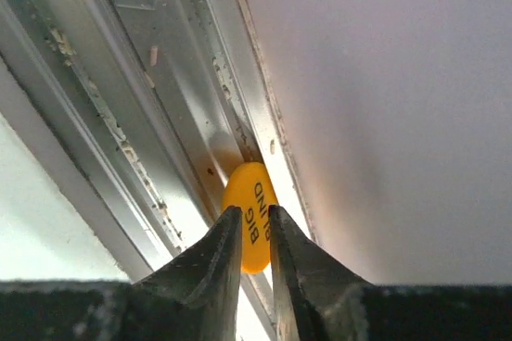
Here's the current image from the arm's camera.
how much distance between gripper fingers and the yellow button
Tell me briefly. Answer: roughly 1.7 cm
